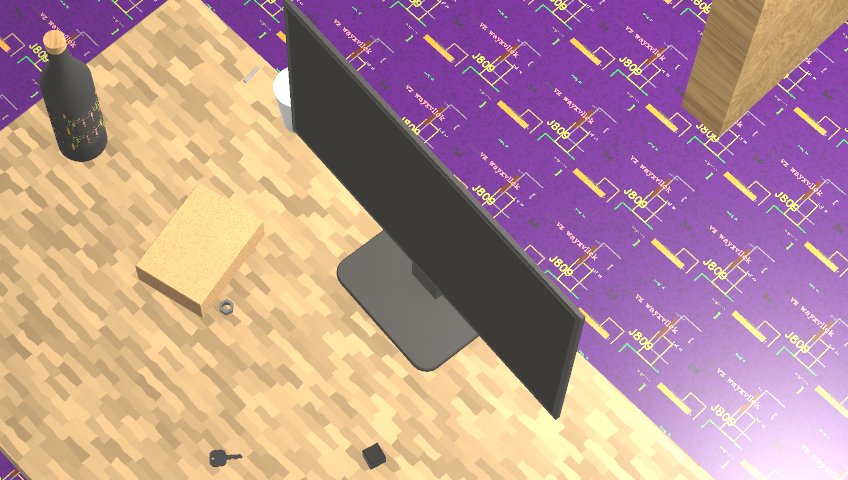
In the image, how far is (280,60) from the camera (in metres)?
3.874

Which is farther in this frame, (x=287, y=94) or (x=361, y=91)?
(x=287, y=94)

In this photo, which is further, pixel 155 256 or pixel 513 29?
pixel 513 29

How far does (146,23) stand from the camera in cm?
310.6

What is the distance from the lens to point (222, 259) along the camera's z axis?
2.883m

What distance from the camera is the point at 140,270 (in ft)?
9.451

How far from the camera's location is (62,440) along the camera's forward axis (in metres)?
2.814

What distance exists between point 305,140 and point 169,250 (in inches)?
10.15

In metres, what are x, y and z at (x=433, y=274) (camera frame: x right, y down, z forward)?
(0.014, 0.049, 2.806)

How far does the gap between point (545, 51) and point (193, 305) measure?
1266mm

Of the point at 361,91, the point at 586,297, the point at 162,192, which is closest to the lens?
the point at 361,91

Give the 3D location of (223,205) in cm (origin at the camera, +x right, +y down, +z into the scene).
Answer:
(-29.7, -5.1, 292.0)

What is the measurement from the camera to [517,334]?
266.1 cm

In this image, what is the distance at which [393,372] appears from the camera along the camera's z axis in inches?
113.00

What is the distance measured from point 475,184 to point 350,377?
0.977 m

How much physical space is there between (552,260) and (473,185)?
0.214m

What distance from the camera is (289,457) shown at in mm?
2812
